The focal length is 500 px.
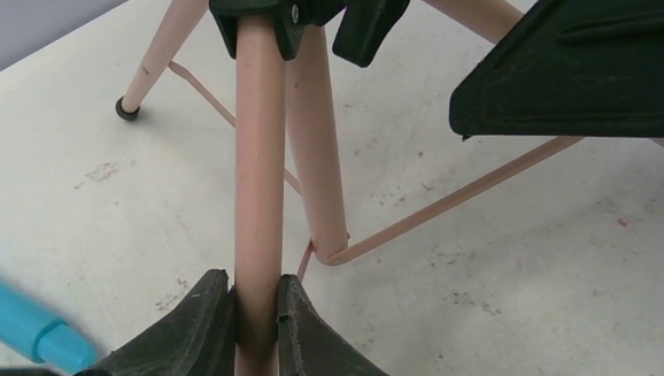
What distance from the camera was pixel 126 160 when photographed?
392 mm

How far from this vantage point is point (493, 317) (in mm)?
296

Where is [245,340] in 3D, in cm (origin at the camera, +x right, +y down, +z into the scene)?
(-2.3, 4.1, 13.0)

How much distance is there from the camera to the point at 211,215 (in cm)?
35.4

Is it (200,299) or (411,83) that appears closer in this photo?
(200,299)

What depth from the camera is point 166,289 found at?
32.1cm

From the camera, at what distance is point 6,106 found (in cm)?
44.6

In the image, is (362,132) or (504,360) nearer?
(504,360)

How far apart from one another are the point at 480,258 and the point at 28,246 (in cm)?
32.4

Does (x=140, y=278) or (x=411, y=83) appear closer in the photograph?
(x=140, y=278)

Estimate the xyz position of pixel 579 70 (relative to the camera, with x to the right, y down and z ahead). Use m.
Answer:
(0.058, -0.027, 0.127)

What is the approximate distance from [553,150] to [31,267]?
1.251 feet

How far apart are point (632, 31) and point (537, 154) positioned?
0.253m

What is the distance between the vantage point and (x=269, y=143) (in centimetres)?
12.8

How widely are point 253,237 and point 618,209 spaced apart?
28.3cm

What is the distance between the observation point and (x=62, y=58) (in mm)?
478

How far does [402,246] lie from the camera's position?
0.327 metres

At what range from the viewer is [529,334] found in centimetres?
28.9

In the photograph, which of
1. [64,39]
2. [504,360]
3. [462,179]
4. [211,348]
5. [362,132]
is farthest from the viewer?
[64,39]

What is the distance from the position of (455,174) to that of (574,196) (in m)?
0.075

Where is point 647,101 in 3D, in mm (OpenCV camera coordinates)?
(68, -18, 119)

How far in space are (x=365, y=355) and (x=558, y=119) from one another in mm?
197

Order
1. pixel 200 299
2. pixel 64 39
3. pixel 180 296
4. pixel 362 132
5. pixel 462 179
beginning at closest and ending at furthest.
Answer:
pixel 200 299 < pixel 180 296 < pixel 462 179 < pixel 362 132 < pixel 64 39
